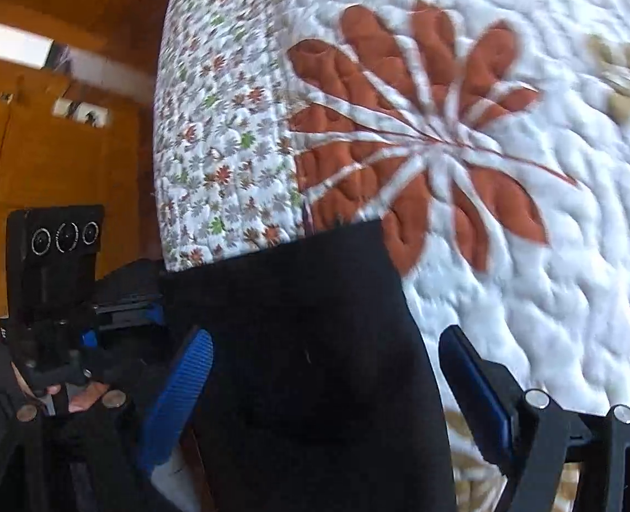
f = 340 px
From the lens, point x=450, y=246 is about 15.8 centimeters away.
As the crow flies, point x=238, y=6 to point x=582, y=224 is 32.1 centimeters.
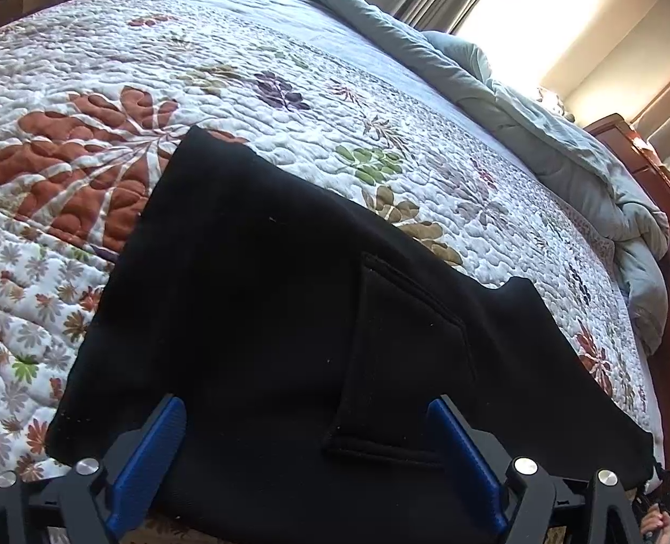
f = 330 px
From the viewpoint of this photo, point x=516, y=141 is 84.8 centimeters away.
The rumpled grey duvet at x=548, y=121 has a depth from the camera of 83.8 centimeters.
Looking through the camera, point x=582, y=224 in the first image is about 12.5 centimeters away.
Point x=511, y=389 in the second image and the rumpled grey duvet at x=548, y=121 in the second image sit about 105.5 centimeters from each other.
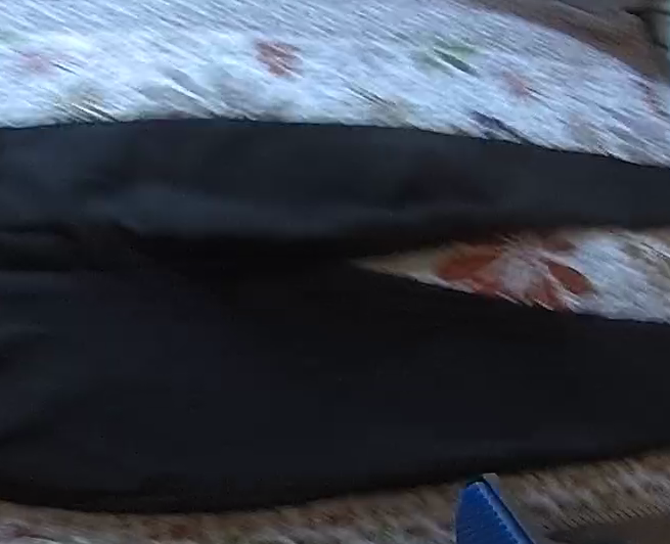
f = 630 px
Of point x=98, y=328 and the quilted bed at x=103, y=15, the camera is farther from the quilted bed at x=103, y=15.
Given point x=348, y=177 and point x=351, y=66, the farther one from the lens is point x=351, y=66.
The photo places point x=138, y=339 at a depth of 41.2 centimeters.
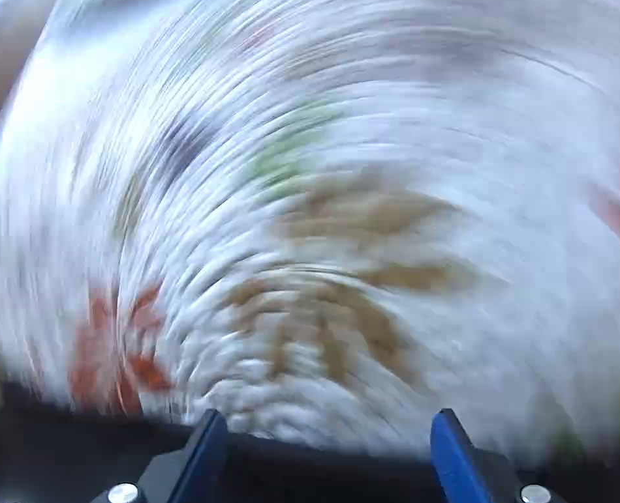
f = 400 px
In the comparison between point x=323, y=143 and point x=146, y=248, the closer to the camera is point x=323, y=143.
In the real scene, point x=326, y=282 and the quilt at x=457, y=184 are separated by 10.1 centimeters, point to point.
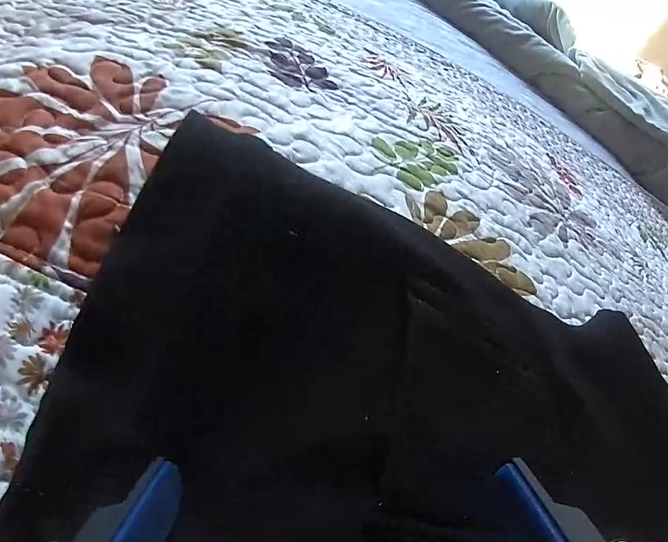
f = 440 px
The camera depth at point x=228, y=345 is 12.6 centimeters.
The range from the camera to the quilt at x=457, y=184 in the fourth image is 23.0 centimeters.
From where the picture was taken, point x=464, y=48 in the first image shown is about 15.2 centimeters away.
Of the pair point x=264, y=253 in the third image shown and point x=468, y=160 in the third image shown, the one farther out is point x=468, y=160 in the third image shown.
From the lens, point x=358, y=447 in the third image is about 40.5 centimeters away.
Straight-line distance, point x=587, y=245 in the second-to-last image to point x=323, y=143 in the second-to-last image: 19.3 centimeters.
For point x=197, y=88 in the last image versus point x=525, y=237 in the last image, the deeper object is point x=525, y=237 in the last image.
